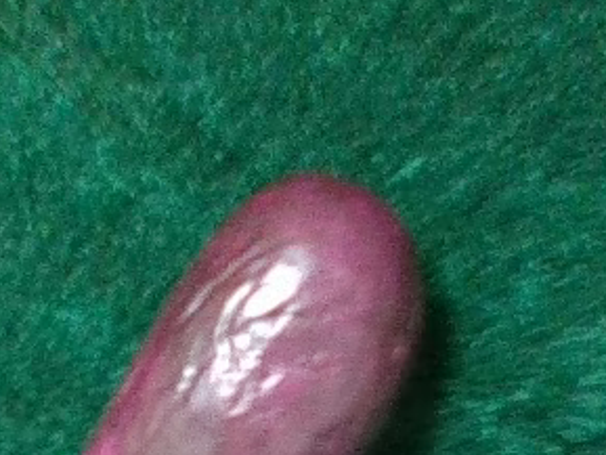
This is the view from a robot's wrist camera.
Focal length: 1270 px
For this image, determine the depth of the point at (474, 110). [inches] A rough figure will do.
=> 10 inches
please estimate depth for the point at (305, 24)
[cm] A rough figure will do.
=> 25 centimetres
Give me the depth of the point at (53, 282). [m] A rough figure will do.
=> 0.25 metres
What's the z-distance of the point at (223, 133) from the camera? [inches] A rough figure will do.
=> 10 inches
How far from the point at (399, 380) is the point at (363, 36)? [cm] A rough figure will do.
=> 7 centimetres
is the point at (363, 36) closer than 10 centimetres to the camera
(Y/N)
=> N
